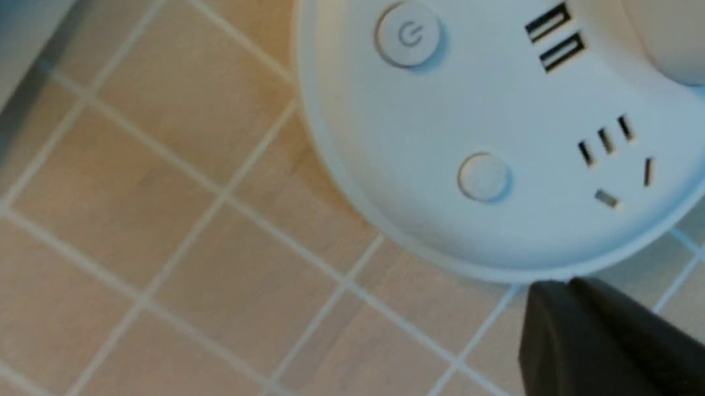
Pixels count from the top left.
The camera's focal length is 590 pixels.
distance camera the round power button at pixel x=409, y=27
approximately 15.0 centimetres
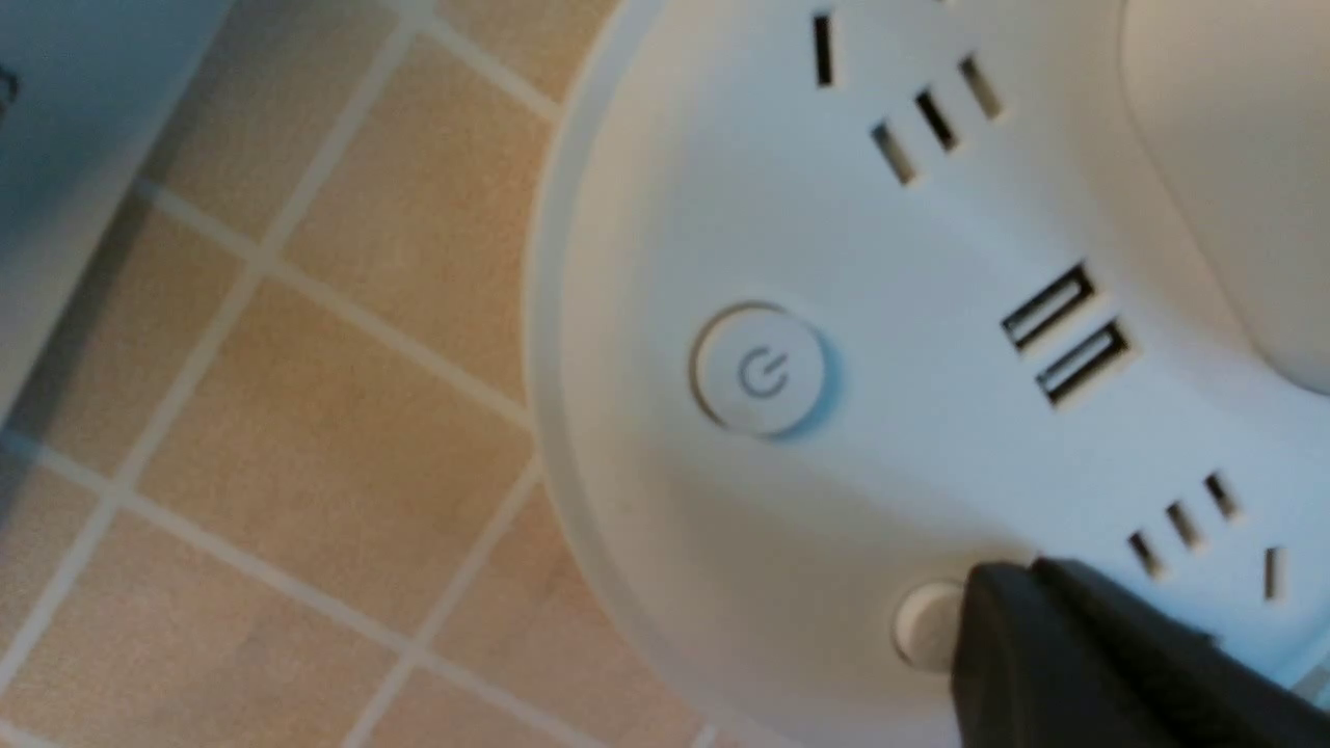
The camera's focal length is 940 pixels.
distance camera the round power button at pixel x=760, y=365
approximately 11.1 centimetres
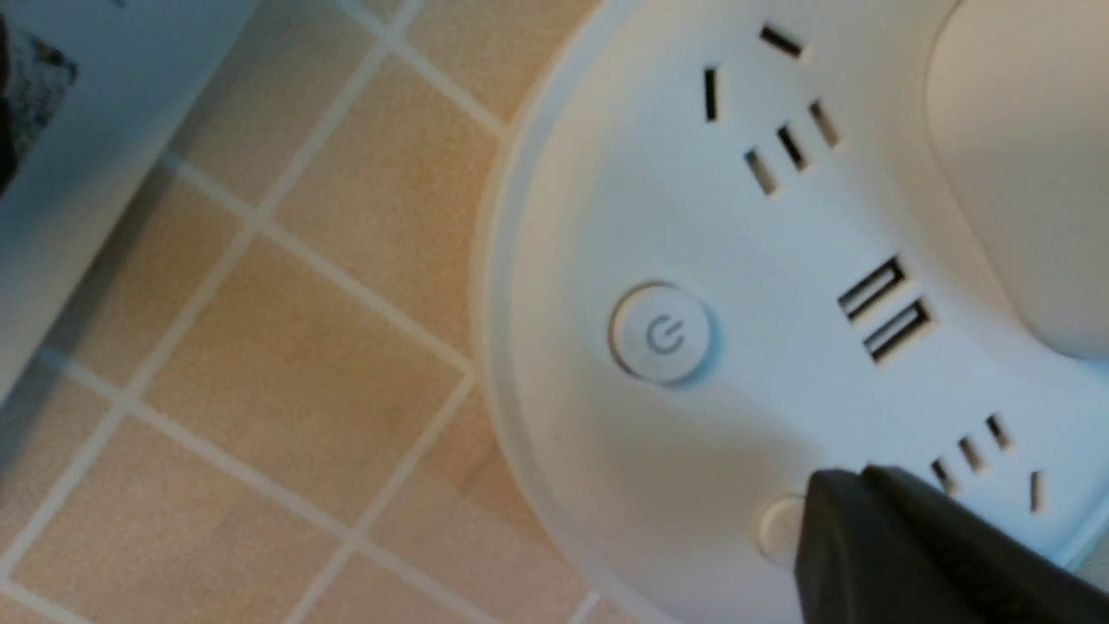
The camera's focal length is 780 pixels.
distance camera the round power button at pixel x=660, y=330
approximately 12.2 centimetres
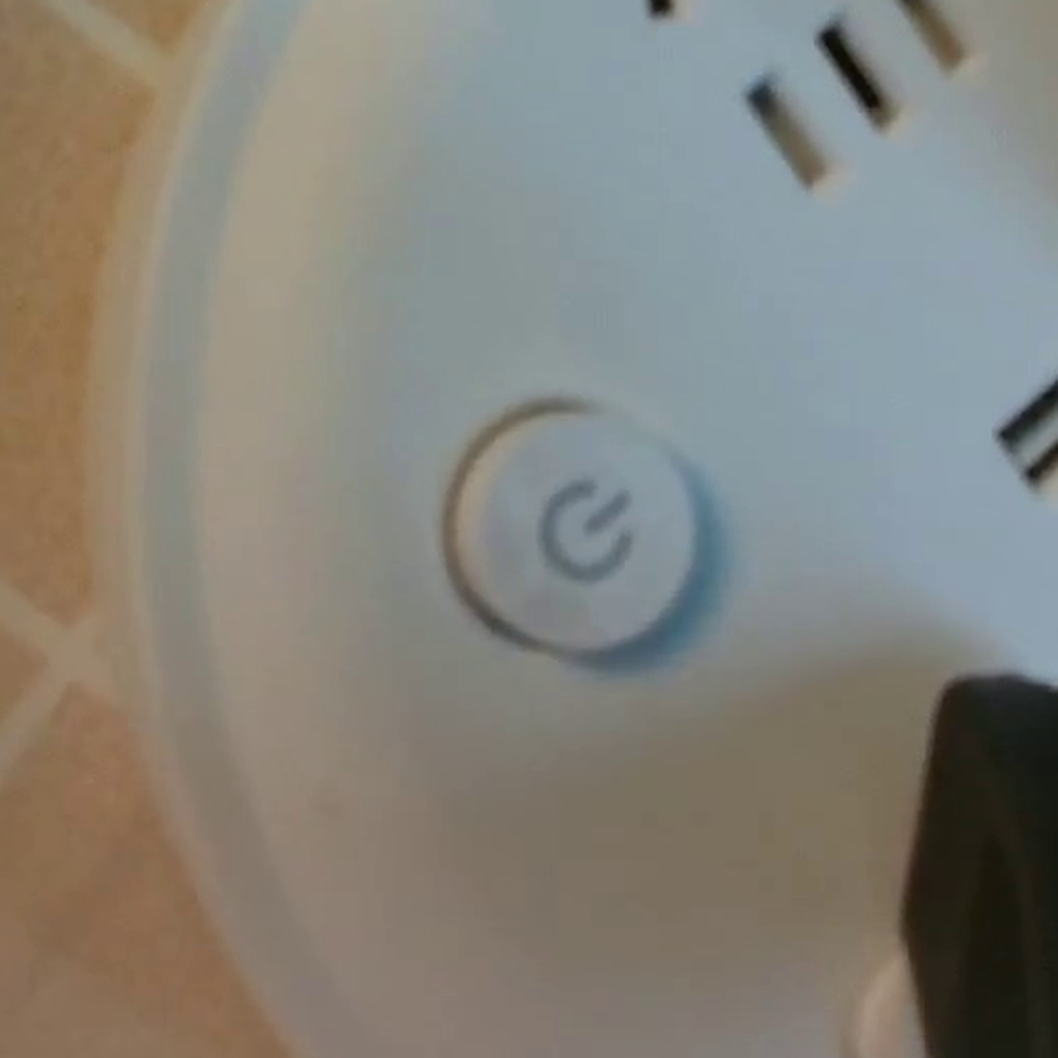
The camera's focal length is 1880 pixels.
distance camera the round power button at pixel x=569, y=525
approximately 11.6 centimetres
